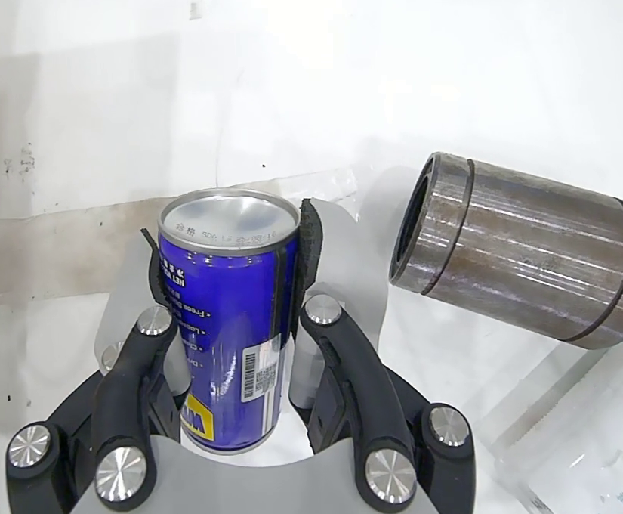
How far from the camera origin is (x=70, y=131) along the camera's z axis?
0.191 meters

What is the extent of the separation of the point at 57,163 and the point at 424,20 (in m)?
0.211

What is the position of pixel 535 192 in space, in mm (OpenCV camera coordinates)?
(69, -20, 117)

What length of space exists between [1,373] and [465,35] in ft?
1.012

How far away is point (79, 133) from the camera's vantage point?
0.624ft

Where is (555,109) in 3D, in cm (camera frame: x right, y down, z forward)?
(10.5, -6.3, 16.0)

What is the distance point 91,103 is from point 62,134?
0.025 m

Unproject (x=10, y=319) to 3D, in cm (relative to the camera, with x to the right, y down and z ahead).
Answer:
(-17.9, 3.8, 19.8)

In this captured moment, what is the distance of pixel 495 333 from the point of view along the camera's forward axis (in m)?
0.165

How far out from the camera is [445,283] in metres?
0.124

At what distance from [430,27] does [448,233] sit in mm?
112

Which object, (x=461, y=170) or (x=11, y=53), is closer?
(x=461, y=170)

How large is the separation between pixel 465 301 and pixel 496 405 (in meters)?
0.066

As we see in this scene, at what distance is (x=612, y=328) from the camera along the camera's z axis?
0.116 m

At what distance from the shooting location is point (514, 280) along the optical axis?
117 mm

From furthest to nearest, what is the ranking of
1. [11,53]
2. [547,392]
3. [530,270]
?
[11,53]
[547,392]
[530,270]

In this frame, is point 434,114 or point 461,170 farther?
point 434,114

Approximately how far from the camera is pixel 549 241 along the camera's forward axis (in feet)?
0.370

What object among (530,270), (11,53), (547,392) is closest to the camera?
(530,270)

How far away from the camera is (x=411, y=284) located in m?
0.130

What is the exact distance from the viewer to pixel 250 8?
0.578 feet
